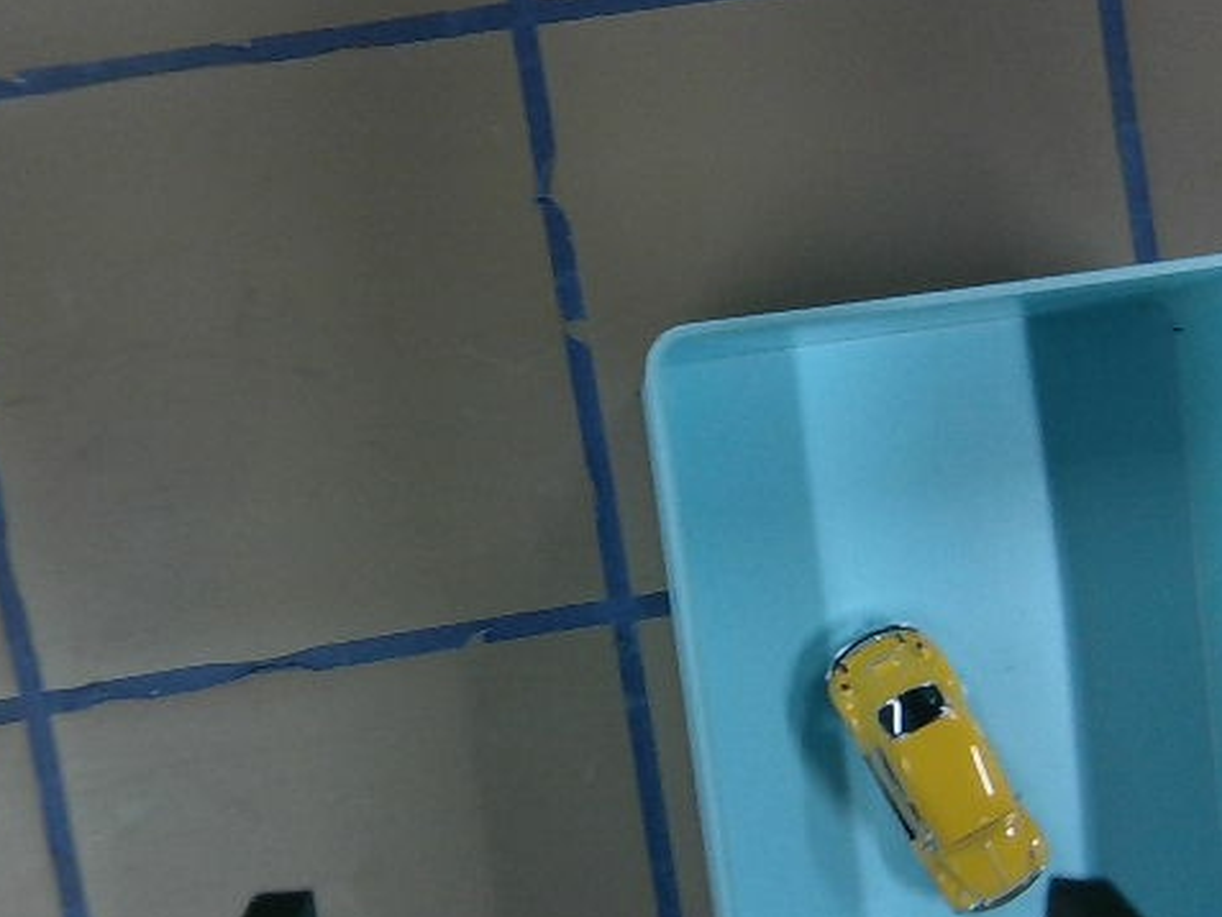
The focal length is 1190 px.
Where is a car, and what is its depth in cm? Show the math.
Position in the image: (895, 685)
Edge pixels: (865, 635), (1009, 898)
Size in pixels = √((1009 - 865)² + (898 - 635)²) = 300 px
Actual size ≈ 11.8 cm
Depth = focal length · actual size / size in pixels = 1190 · 11.8 / 300 = 46.8 cm
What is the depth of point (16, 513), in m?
0.466
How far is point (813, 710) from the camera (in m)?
0.486
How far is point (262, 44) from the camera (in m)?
0.454
